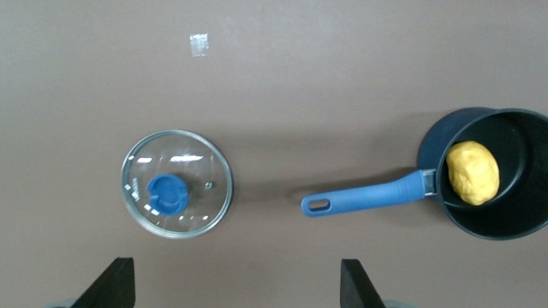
In the gripper's forward direction, the gap from the tips to the small pale scrap measures 13.9 inches.
To reach the small pale scrap, the hand has to go left.
In the end effector frame, the vertical misalignment between the approach axis and the small pale scrap is 6.2 inches up.
